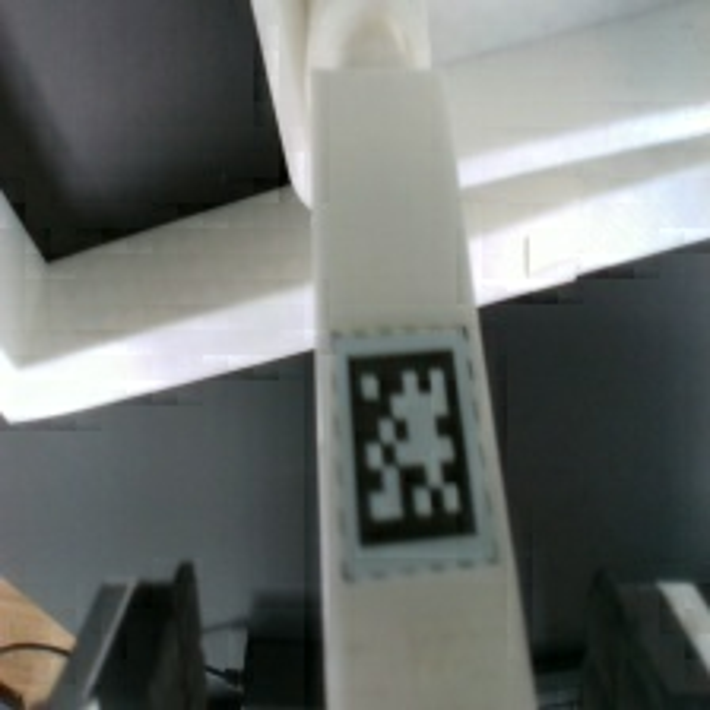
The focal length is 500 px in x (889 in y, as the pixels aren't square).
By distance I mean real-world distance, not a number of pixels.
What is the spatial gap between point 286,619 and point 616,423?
0.254 metres

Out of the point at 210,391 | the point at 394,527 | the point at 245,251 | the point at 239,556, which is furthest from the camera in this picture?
the point at 239,556

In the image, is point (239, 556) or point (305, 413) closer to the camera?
point (305, 413)

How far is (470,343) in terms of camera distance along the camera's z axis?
9.4 cm

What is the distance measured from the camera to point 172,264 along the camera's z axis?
184 mm

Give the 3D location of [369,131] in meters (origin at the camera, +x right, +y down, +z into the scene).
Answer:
(0.002, -0.024, 0.099)

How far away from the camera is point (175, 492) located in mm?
296

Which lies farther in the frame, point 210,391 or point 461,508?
point 210,391

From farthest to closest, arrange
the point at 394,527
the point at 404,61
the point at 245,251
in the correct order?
the point at 245,251
the point at 404,61
the point at 394,527

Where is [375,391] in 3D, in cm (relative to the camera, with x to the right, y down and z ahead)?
(0.3, 0.4, 9.0)

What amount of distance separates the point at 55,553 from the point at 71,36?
0.249 meters

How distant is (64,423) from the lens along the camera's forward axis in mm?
260

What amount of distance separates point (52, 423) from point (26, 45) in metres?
0.139

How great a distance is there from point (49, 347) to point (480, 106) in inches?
6.37

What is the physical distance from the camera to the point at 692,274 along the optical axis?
20.8cm

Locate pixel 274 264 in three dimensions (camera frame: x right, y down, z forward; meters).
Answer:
(-0.030, -0.016, 0.172)

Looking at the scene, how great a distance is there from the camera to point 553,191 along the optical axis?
0.152 metres

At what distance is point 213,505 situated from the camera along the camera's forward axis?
0.303 meters

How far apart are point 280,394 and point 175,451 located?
2.70 inches

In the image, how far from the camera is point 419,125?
0.339 ft

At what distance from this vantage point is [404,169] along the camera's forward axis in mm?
103

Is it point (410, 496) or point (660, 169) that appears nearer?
point (410, 496)

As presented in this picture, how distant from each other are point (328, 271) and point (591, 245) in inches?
4.03
